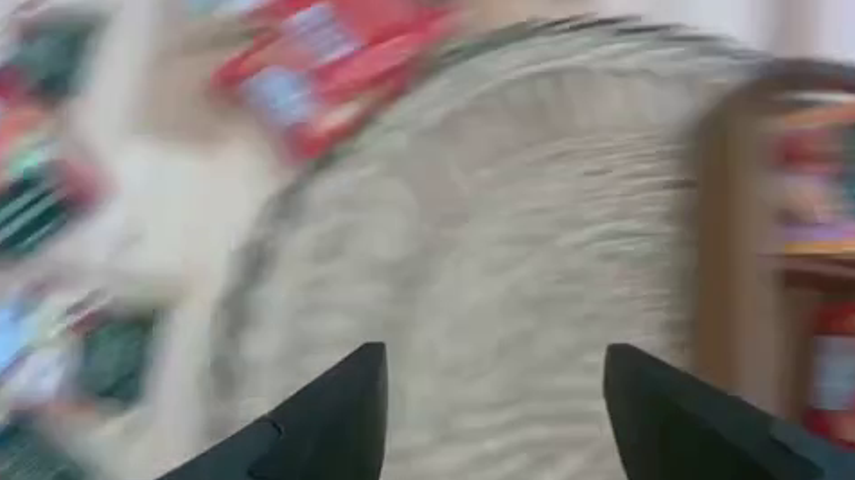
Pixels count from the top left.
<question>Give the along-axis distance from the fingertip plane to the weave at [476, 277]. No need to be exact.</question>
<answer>Approx. 0.16 m</answer>
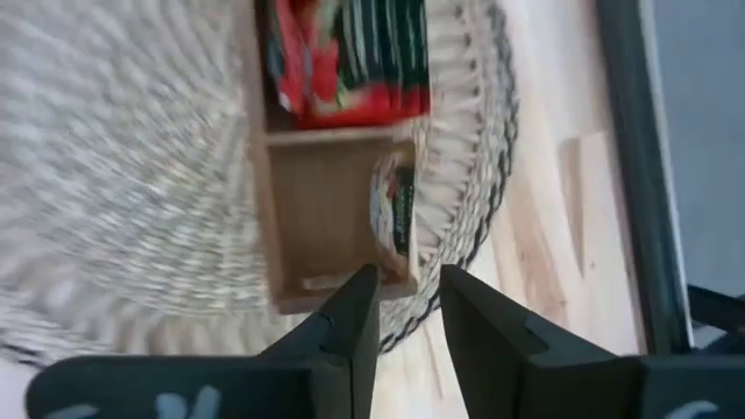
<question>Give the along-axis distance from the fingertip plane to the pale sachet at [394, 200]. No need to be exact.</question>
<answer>Approx. 0.08 m</answer>
